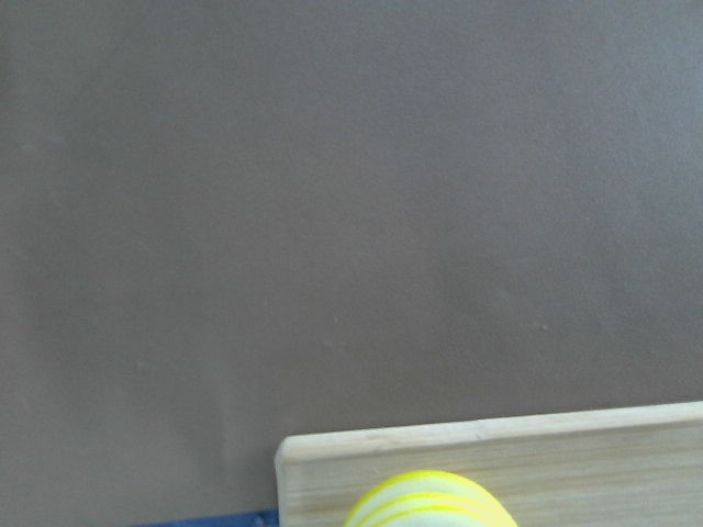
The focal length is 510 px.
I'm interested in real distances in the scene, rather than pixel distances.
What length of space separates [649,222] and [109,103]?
201 millimetres

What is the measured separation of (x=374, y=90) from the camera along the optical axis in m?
0.186

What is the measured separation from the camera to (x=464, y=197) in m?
0.184

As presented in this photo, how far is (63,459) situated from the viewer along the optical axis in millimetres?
177

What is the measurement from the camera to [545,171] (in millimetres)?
184

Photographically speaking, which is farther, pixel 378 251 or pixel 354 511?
pixel 378 251

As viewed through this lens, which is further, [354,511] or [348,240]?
[348,240]

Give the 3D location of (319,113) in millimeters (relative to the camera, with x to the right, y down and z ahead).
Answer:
(-12, -54, 185)

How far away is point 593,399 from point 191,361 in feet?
0.469

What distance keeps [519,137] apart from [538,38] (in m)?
0.038

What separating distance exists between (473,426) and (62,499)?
0.145 m

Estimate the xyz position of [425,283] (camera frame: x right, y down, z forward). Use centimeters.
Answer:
(2.6, 0.8, 18.2)

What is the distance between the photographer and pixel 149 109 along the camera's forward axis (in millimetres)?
185

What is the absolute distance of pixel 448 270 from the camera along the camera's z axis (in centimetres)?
18.2

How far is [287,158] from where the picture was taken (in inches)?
7.25

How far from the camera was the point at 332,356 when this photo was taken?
18.0cm

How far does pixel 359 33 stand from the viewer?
187mm

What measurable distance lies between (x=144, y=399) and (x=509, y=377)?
12.9cm

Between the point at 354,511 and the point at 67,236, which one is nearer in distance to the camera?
the point at 354,511

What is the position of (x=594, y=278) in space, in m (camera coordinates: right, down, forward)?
(0.087, 0.006, 0.182)

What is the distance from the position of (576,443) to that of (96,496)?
16.3 centimetres
